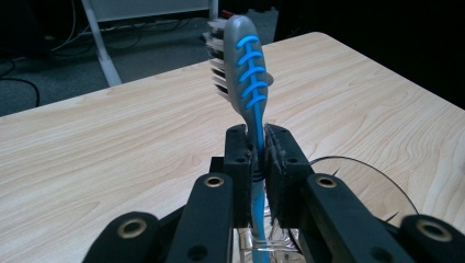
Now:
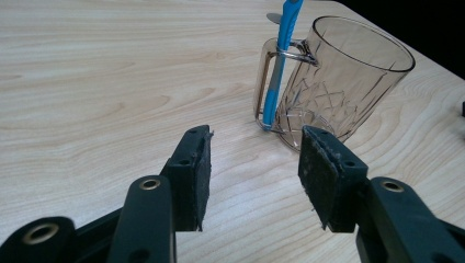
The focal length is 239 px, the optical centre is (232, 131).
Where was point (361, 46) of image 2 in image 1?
[350, 178]
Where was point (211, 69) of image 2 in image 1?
[187, 185]
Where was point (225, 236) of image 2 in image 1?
out of view
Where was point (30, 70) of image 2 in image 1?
out of view
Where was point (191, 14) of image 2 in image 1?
[162, 101]
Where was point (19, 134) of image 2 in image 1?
out of view
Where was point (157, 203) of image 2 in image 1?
on the gripper
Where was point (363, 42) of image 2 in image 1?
[351, 174]
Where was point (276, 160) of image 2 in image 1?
out of view
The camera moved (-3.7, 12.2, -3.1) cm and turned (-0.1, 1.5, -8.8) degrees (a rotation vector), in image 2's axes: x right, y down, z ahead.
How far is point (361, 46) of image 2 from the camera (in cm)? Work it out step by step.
Same point in image 1: (350, 178)
Lens distortion: small
Without the rotation = (350, 178) rotated by (0.1, -1.5, 8.8) degrees = (334, 194)
Shift in y = 194 - 46 = 148 px
Pixels from centre = 194 - 131 = 63 px
Depth = (focal length · move down - pixels from centre · move ahead) / shift = (239 · 12.2 - 63 · (-3.1)) / 148 = (2915.8 - (-195.3)) / 148 = 3111.1 / 148 = 21.0 cm
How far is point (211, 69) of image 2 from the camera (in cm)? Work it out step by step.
Same point in image 1: (187, 185)
Lens distortion: small
Without the rotation = (187, 185) rotated by (0.1, -1.5, 8.8) degrees = (173, 177)
Shift in y = 177 - 69 = 108 px
Pixels from centre = 177 - 131 = 46 px
Depth = (focal length · move down - pixels from centre · move ahead) / shift = (239 · 12.2 - 46 · (-3.1)) / 108 = (2915.8 - (-142.6)) / 108 = 3058.4 / 108 = 28.3 cm
